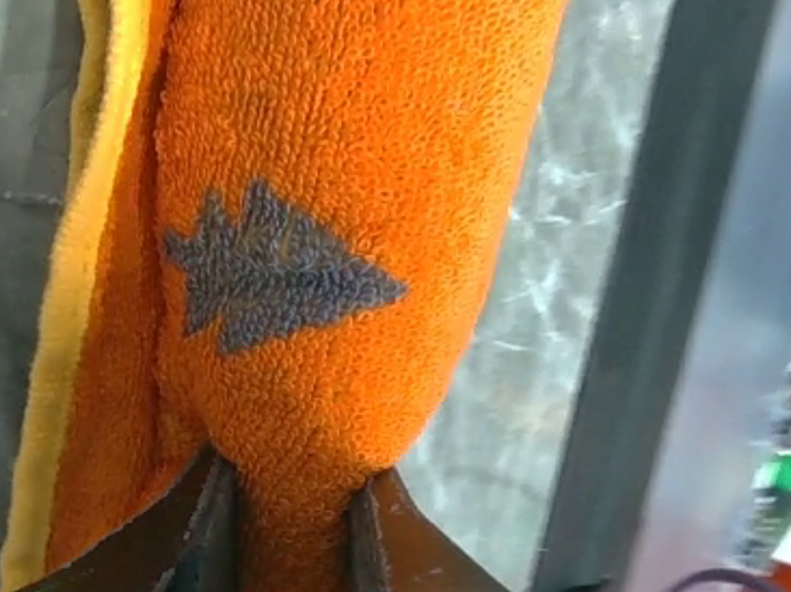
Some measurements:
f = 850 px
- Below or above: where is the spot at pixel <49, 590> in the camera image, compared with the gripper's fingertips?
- Below.
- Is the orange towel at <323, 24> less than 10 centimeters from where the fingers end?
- Yes.
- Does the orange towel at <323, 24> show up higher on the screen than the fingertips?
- Yes.
